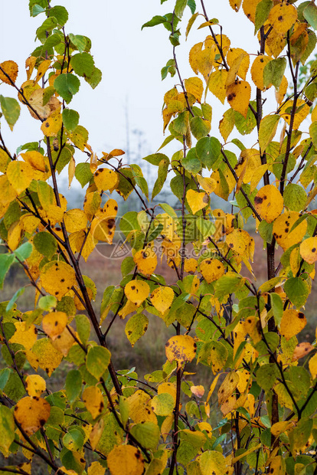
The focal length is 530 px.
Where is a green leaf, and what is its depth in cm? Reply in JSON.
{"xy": [161, 177], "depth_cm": 57.1}
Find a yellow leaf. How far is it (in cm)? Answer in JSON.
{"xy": [57, 278], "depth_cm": 48.4}
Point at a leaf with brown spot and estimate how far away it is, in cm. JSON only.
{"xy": [32, 414], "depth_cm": 46.3}
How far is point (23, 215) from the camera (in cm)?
48.2
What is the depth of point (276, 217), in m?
0.516
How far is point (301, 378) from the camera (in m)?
0.478
